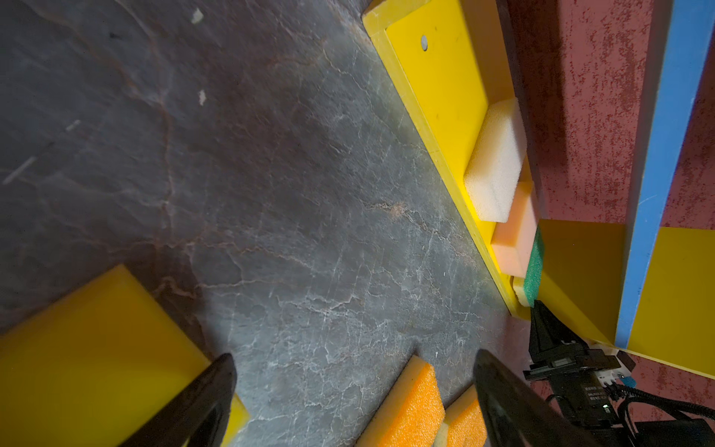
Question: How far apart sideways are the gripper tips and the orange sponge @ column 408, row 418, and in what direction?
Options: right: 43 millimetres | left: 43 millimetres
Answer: right: 43 millimetres

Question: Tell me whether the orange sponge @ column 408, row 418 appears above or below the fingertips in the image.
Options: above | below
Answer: below

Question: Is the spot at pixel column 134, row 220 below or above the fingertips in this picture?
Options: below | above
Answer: above

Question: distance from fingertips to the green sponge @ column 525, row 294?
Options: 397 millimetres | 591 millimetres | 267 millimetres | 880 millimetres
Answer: 397 millimetres

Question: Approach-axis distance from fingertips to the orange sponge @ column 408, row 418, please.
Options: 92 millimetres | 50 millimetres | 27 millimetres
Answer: 50 millimetres

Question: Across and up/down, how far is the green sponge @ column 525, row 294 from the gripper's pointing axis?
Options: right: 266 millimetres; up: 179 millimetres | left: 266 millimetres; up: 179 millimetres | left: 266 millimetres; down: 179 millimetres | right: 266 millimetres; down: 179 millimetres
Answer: right: 266 millimetres; down: 179 millimetres

